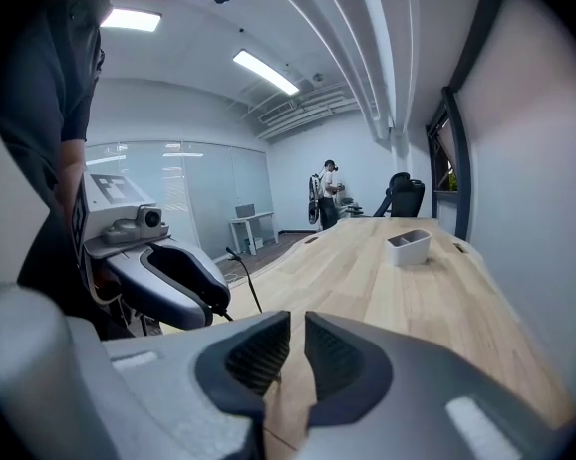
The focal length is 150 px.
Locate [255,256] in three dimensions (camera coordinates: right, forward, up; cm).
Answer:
(-66.9, 302.6, -54.0)

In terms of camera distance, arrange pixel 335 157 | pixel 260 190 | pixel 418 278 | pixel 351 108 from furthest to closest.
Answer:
pixel 260 190, pixel 335 157, pixel 351 108, pixel 418 278

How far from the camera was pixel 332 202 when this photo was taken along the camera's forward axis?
9.173 ft

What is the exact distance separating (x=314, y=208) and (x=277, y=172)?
5.752 ft

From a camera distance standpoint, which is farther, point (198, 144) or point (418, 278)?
point (198, 144)

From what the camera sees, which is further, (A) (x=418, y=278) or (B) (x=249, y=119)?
(B) (x=249, y=119)

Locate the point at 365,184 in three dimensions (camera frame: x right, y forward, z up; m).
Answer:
(1.596, 2.841, 0.959)

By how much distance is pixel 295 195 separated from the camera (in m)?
3.82

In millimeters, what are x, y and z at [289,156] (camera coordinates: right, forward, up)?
(27, 3652, 1882)

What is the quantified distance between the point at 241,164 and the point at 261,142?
968mm

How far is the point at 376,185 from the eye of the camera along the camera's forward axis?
2.71 metres

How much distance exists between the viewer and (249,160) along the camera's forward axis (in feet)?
11.39

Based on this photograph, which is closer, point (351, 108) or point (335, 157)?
point (351, 108)

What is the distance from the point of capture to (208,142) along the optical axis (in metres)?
2.62

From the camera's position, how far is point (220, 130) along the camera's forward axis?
2.77 metres

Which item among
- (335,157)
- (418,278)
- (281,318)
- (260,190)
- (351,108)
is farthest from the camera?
(260,190)

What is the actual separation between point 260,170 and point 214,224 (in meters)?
1.85

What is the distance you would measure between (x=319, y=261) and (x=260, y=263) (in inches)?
89.55

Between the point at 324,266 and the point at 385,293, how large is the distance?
212 mm

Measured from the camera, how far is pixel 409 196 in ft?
3.48

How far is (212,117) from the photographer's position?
8.444ft

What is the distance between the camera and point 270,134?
3461mm

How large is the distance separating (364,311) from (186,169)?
10.432 feet
